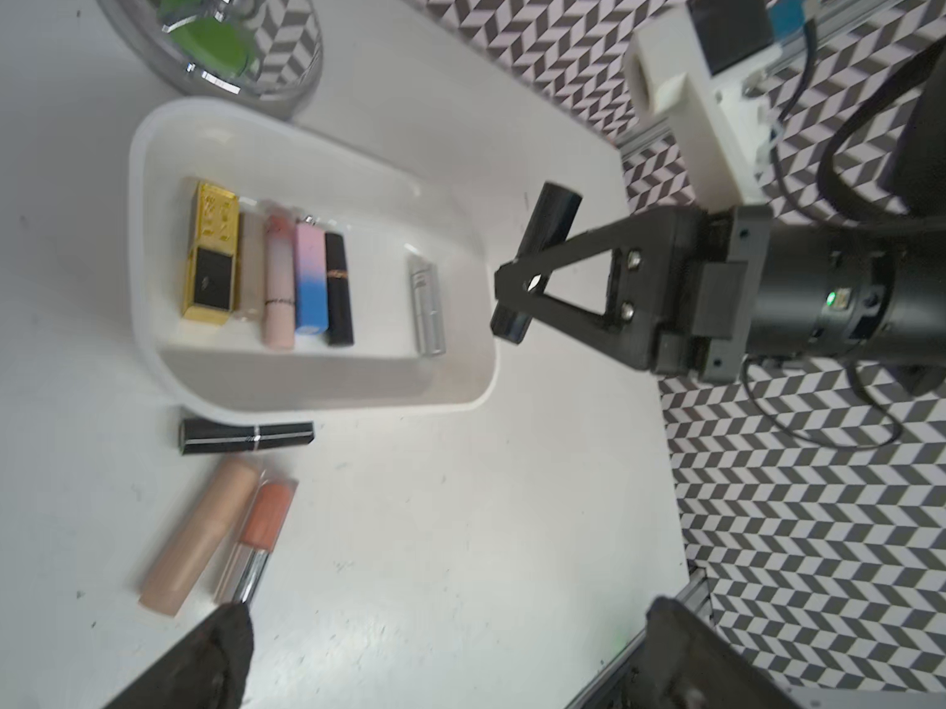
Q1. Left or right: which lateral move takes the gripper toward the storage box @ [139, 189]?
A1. left

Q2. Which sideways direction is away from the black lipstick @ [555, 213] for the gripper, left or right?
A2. left

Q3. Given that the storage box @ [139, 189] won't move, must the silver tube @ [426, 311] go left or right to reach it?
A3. left

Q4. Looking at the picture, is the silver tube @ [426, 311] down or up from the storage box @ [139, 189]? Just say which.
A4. down

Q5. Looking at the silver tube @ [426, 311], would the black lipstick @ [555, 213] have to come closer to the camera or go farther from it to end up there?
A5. farther

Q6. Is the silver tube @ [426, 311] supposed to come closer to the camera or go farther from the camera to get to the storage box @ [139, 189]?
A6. closer

